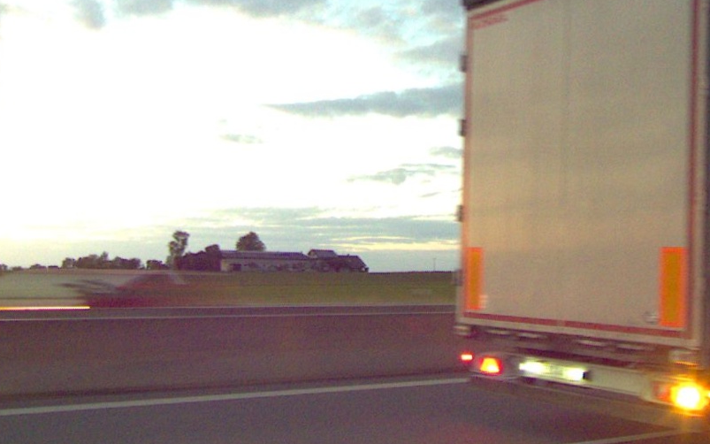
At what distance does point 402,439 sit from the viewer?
740cm

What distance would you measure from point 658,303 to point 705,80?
157cm

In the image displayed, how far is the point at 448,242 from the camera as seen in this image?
650cm

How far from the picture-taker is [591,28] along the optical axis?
5.73 meters

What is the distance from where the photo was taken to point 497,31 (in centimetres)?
621

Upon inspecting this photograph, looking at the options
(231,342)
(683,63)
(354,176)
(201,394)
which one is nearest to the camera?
(683,63)

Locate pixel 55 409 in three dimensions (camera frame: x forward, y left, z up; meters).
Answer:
(8.24, 2.95, -1.78)

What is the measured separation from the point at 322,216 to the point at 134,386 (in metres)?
3.44

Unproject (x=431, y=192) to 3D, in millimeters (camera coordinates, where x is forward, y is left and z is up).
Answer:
(6648, -562, 207)

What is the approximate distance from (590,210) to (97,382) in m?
5.85

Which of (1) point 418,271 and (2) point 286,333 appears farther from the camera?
(2) point 286,333

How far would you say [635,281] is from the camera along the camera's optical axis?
6145 millimetres

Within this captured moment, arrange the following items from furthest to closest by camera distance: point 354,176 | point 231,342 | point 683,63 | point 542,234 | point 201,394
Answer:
point 231,342 > point 201,394 > point 354,176 > point 683,63 > point 542,234

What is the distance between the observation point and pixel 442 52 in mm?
6639

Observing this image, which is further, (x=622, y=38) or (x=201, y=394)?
(x=201, y=394)

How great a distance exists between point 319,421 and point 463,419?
1.68 m

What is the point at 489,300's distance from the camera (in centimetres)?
601

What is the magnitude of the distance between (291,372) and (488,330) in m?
5.17

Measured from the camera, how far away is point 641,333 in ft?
20.3

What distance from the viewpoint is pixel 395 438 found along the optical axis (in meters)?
7.35

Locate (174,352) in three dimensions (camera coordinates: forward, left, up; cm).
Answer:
(1006, 213, -148)

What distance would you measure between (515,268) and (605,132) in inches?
40.3
